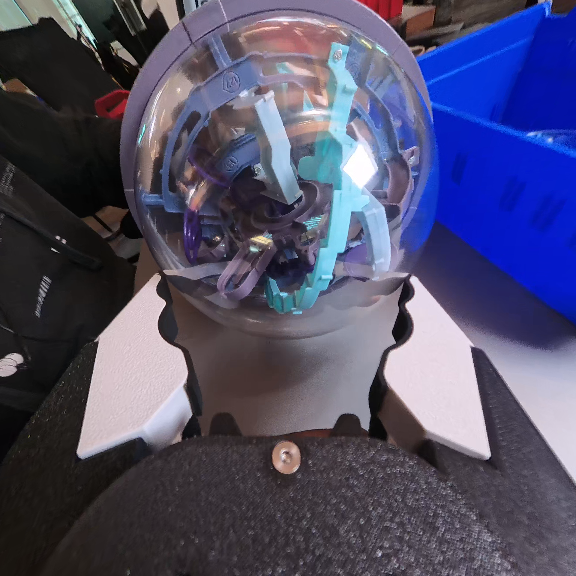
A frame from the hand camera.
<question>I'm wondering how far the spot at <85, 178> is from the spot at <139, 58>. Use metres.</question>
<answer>2.959 m</answer>
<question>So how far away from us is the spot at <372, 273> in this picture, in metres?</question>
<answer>0.110 m</answer>
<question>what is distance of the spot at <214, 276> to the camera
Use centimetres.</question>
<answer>11.4 cm</answer>
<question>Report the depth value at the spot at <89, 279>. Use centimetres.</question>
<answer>27.4 cm</answer>
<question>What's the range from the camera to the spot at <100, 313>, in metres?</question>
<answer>0.262 m</answer>
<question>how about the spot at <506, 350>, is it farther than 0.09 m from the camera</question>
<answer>yep</answer>
